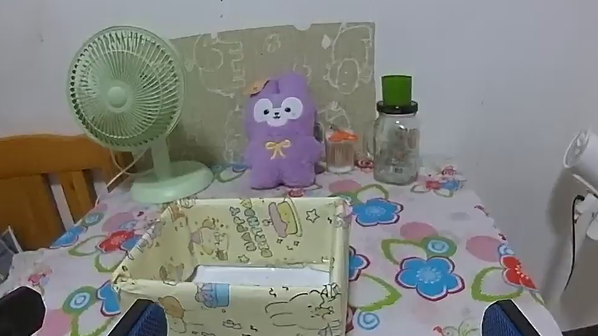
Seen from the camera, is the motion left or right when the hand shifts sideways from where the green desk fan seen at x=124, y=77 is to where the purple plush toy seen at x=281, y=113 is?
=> right
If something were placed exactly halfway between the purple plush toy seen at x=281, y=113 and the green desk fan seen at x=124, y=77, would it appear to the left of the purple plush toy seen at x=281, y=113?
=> yes
